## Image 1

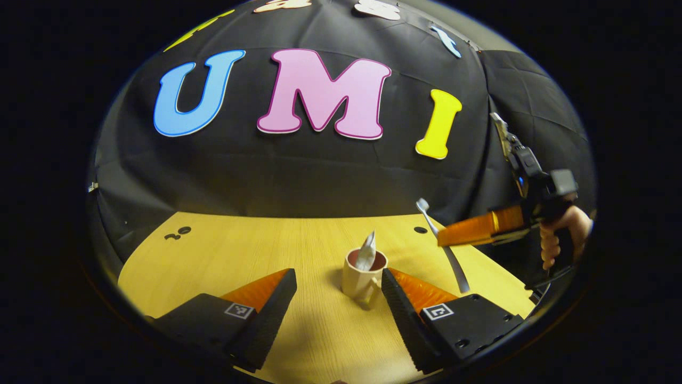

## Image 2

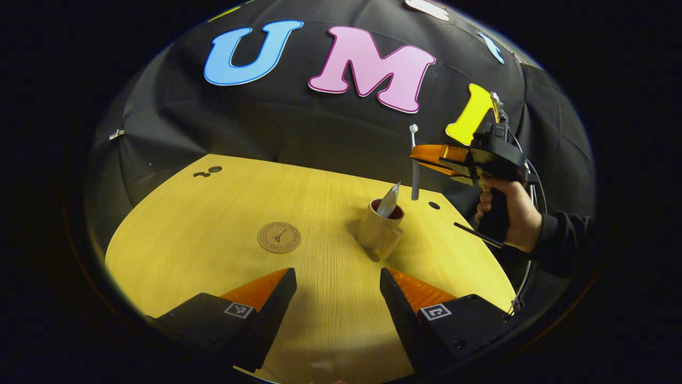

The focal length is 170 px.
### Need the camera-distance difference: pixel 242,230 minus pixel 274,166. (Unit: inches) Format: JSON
{"answer_in": -11.1}

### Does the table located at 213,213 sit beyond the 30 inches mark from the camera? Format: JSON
{"answer": false}

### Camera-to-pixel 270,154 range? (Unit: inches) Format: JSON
{"answer_in": 23.3}

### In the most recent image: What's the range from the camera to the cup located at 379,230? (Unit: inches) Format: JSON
{"answer_in": 12.8}

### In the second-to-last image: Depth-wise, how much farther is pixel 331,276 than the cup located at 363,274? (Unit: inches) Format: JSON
{"answer_in": 4.0}

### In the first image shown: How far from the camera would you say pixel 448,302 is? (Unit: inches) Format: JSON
{"answer_in": 2.6}

